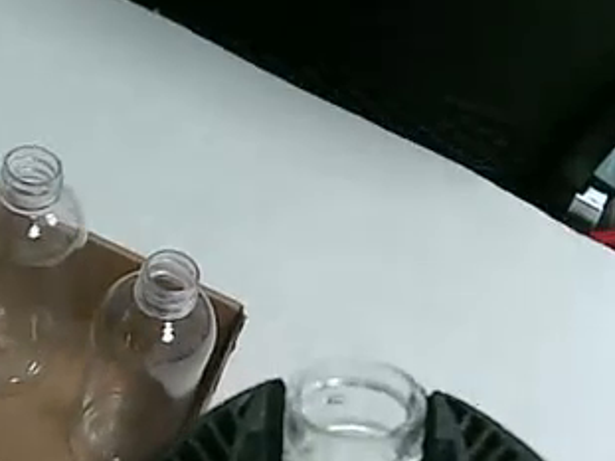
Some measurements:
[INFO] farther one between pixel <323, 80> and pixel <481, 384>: pixel <323, 80>
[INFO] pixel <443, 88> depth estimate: 77.9cm
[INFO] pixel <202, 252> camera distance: 47.3cm
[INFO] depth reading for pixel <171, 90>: 55.2cm
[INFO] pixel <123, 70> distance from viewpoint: 55.2cm
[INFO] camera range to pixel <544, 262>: 53.8cm
